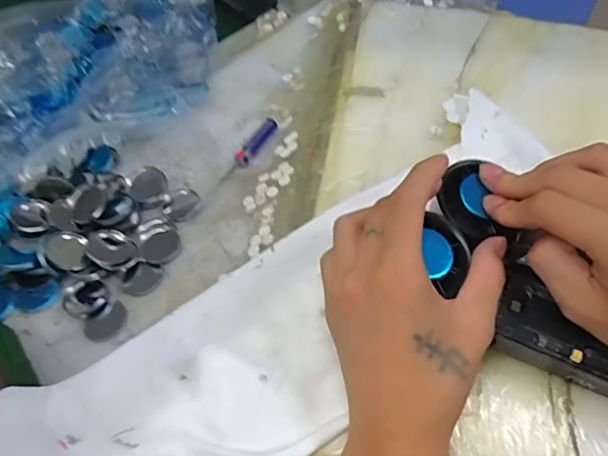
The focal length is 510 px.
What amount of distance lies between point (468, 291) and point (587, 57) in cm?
31.1

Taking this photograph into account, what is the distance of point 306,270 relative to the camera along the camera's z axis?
1.129 ft

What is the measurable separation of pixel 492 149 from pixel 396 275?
195mm

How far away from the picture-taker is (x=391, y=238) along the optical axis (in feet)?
0.835

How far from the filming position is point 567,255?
0.271 m

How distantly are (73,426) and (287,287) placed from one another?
15.4cm

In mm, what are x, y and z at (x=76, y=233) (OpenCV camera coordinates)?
(-168, 4, 379)

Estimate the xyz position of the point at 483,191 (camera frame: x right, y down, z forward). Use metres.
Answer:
(0.110, -0.022, 0.315)

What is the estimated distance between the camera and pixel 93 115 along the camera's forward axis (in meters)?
0.448

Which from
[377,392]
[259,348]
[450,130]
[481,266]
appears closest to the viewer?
[377,392]

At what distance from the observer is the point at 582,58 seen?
0.459 meters

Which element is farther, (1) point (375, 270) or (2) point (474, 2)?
(2) point (474, 2)

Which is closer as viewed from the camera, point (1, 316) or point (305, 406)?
point (305, 406)

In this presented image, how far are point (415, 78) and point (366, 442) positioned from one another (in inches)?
12.28

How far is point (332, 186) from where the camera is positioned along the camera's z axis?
0.395 metres

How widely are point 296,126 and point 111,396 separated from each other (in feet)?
0.830

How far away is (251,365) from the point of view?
0.310m

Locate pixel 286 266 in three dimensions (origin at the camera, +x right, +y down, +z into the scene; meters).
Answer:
(-0.012, 0.026, 0.349)

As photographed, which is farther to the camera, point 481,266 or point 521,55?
point 521,55

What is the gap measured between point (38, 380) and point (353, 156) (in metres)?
0.276

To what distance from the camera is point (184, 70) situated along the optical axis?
19.47 inches

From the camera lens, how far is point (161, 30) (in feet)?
1.797

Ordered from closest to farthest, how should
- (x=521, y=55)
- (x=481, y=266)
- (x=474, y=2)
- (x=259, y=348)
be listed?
1. (x=481, y=266)
2. (x=259, y=348)
3. (x=521, y=55)
4. (x=474, y=2)
